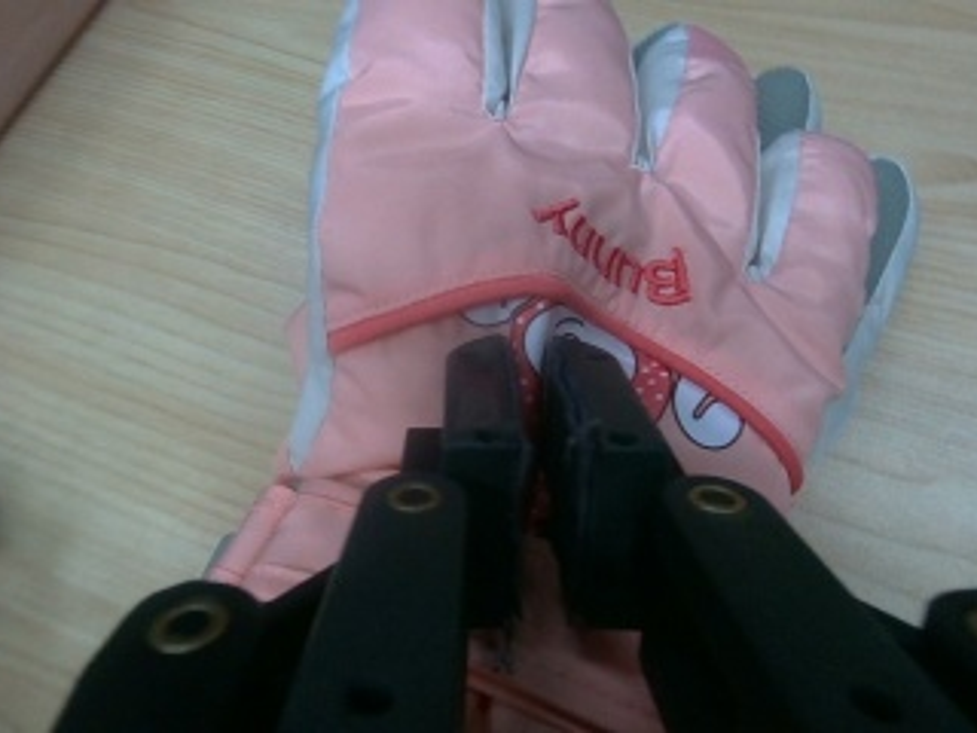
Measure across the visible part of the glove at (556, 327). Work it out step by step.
Physical size ≈ 9.6 cm
Endpoints: (308, 271), (850, 395)
Apparent size = sqrt((850 - 308)^2 + (395 - 271)^2) = 556 px
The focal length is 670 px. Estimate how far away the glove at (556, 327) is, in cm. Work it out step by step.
Depth = focal length * physical size / apparent size = 670 * 9.6 / 556 = 11.6 cm
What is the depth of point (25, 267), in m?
0.218
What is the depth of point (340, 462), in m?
0.109
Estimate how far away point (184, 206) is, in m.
0.219
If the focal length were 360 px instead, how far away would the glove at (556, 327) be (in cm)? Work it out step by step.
Depth = focal length * physical size / apparent size = 360 * 9.6 / 556 = 6.2 cm
